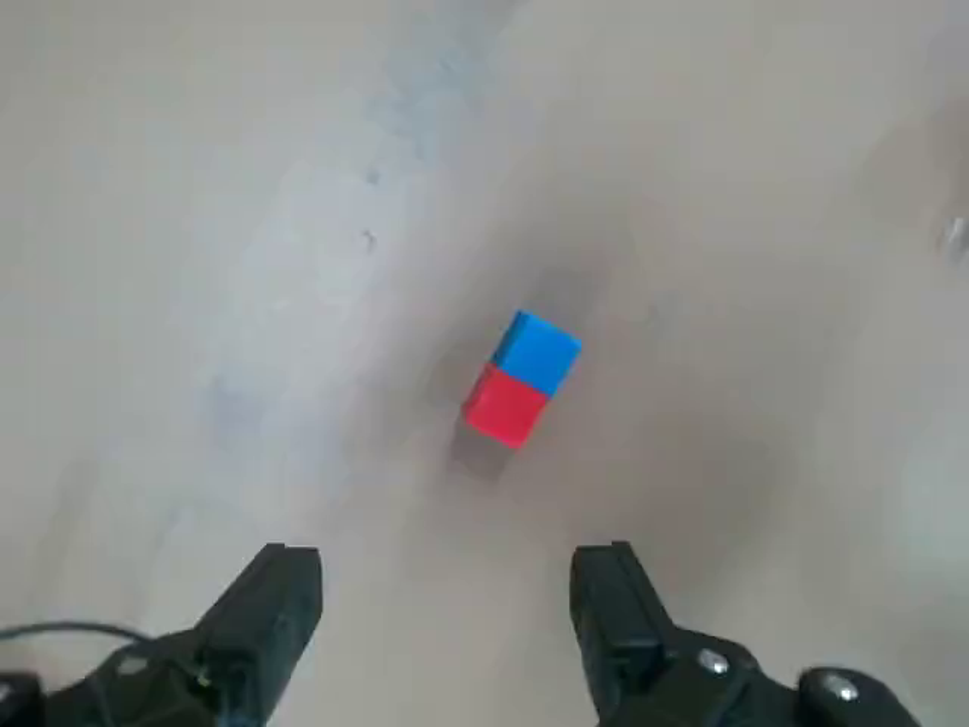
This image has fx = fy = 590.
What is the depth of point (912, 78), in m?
0.361
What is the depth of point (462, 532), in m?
0.364
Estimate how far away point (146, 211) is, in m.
0.314
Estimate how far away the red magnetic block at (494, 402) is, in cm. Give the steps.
Actual size ≈ 3.8 cm
Opposite edges: (473, 390), (534, 425)
Size in the image = √((534 − 473)² + (425 − 390)²) = 70 px
Depth = focal length × actual size / size in the image = 590 × 3.8 / 70 = 32.0 cm
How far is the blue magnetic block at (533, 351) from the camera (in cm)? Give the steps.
Actual size ≈ 3.9 cm
Opposite edges: (505, 336), (568, 370)
Size in the image = √((568 − 505)² + (370 − 336)²) = 72 px
Depth = focal length × actual size / size in the image = 590 × 3.9 / 72 = 32.0 cm
